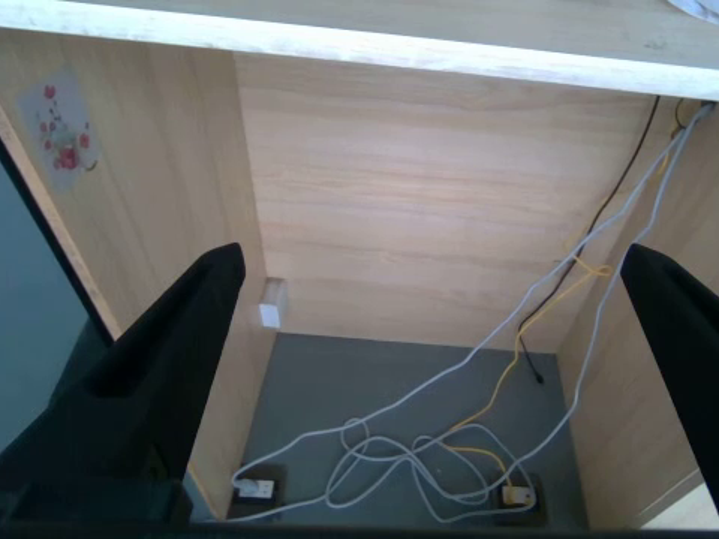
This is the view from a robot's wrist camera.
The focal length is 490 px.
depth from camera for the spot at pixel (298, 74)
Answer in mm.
841 mm
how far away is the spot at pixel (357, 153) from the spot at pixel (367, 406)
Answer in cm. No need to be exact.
59 cm
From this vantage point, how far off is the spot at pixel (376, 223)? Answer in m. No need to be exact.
1.04 m
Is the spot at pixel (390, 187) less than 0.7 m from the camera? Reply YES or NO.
NO
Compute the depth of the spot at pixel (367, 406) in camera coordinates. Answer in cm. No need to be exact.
119 cm
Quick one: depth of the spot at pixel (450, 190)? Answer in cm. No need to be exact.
97 cm
